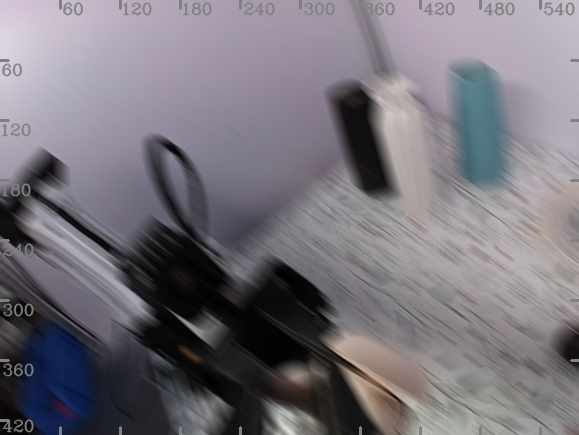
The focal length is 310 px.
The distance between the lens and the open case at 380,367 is 0.11 metres.
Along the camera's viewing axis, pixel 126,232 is 0.60 metres out.
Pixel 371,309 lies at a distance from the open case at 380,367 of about 0.35 metres.
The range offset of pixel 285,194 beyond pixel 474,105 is 0.36 metres.
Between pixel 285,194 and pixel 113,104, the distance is 0.45 metres.
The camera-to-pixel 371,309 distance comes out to 0.44 metres.
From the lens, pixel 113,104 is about 0.50 metres away.
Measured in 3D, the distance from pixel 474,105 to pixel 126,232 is 0.70 metres.
